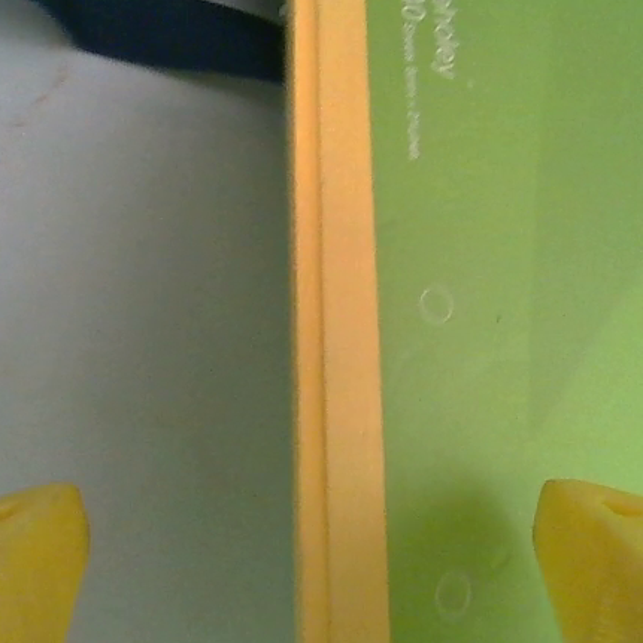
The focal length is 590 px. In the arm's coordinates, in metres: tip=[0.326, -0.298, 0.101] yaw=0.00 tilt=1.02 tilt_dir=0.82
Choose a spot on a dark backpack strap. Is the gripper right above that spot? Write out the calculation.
Dark backpack strap: at (167, 12)
Spot straight below the gripper: (311, 508)
Gap right in the image ≈ 0.013 m (measured parallel to the ground, though from here the point appears left of the landing spot)
Gap up in the image ≈ 0.133 m
Image right, in the arm's axes = (cos(yaw), sin(yaw)) = (cos(0.00), sin(0.00)) = (1.000, 0.000)
Image up, in the arm's axes = (-sin(yaw), cos(yaw)) = (0.000, 1.000)
Move = gap right * image right + gap up * image up = 0.013 * (1.000, 0.000) + 0.133 * (0.000, 1.000) = (0.013, 0.133) m
New position = tip + move = (0.326, -0.298) + (0.013, 0.133) = (0.339, -0.165) m
Length of the move = sqrt(0.013^2 + 0.133^2) = 0.134 m
Lined up (within 0.02 m)? 0.134 >= 0.02, so no
